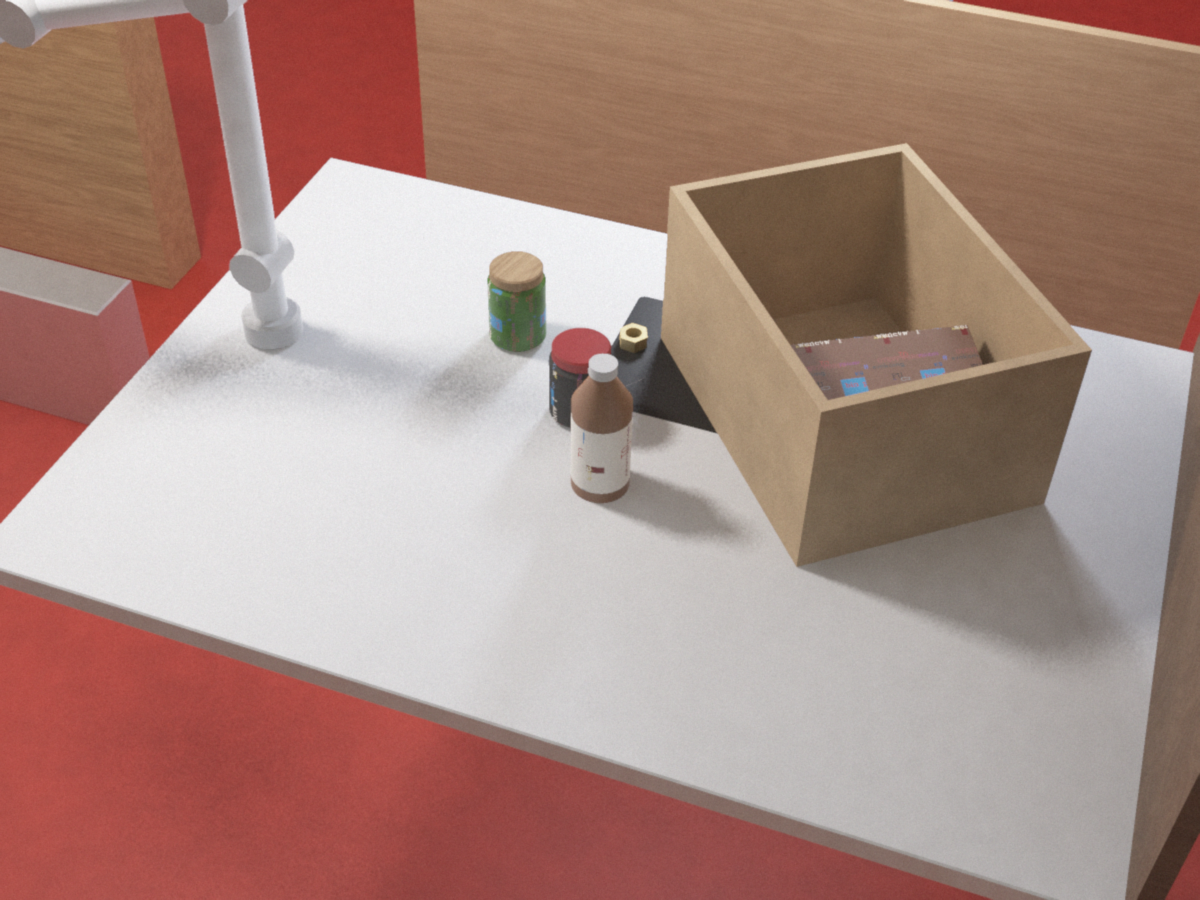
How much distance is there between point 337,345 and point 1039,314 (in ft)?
2.70

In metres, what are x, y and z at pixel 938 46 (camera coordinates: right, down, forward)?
(0.459, -0.547, 2.078)

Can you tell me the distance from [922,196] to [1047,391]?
329 millimetres

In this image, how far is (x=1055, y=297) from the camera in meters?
2.27

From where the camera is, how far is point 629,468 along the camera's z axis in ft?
5.49

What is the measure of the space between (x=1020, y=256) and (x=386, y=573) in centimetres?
113.8

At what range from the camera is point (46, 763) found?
2542 mm

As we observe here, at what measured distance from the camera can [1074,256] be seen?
87.23 inches

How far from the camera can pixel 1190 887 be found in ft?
7.92

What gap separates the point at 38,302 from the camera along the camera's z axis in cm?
293.4

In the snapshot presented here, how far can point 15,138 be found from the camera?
3323 millimetres

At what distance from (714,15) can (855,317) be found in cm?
53.4

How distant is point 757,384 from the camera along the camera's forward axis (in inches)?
63.31

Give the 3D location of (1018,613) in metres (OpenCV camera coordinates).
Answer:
(0.430, 0.168, 1.574)

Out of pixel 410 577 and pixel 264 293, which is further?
pixel 264 293

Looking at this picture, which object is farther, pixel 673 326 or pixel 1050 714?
pixel 673 326

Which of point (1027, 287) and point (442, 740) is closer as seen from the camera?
point (1027, 287)

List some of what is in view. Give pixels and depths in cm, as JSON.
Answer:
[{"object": "nut", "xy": [633, 338], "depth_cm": 185.8}, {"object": "jar", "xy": [516, 301], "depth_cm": 180.2}]
